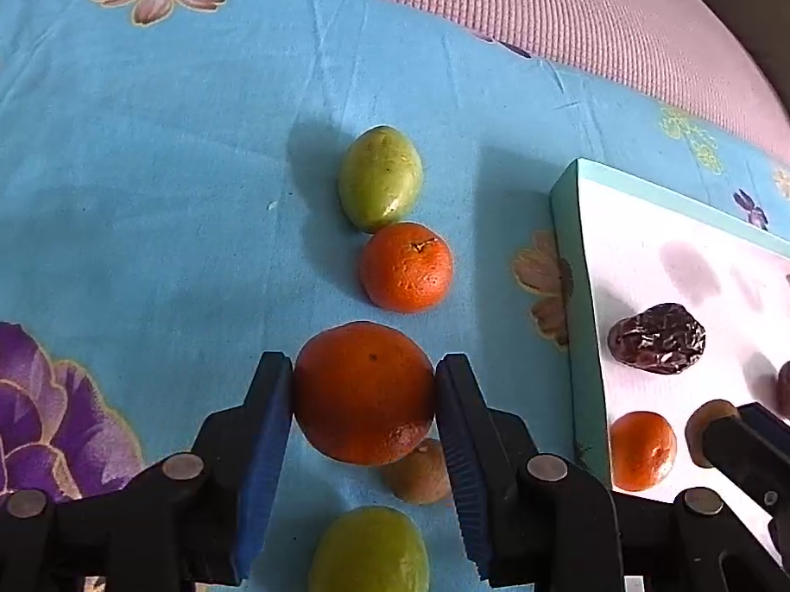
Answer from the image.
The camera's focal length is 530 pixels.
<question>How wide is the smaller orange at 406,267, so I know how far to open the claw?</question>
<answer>roughly 0.039 metres</answer>
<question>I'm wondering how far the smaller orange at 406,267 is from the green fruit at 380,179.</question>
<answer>I get 0.044 metres.</answer>
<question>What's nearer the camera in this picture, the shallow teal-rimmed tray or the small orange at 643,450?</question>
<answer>That would be the small orange.</answer>
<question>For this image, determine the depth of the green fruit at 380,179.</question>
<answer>Depth: 0.229 metres.</answer>
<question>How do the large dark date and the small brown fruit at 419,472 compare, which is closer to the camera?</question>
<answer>The small brown fruit sits closer.</answer>
